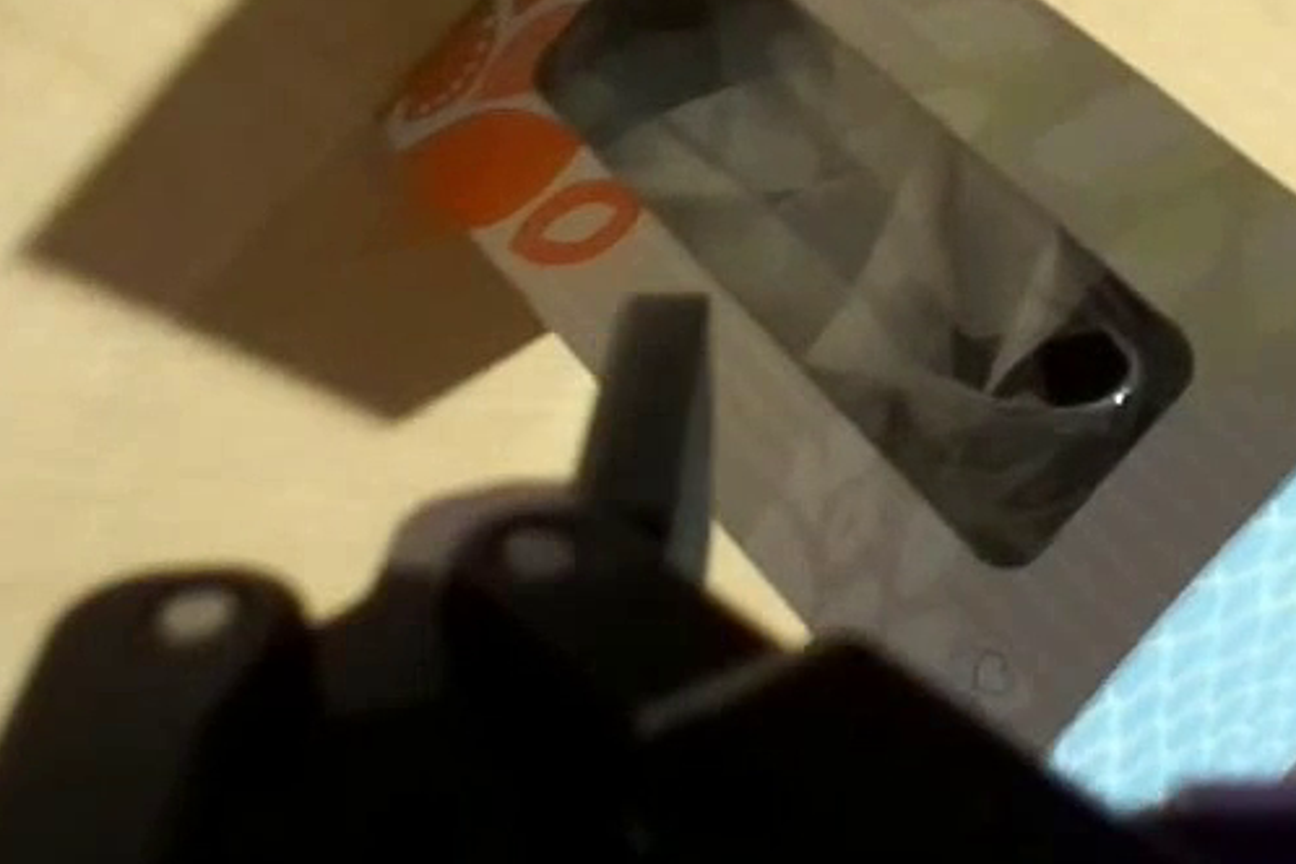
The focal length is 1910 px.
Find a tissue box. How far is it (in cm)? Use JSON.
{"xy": [1117, 454], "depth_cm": 34.0}
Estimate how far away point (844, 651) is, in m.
0.099
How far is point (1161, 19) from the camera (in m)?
0.659
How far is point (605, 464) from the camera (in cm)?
12.9
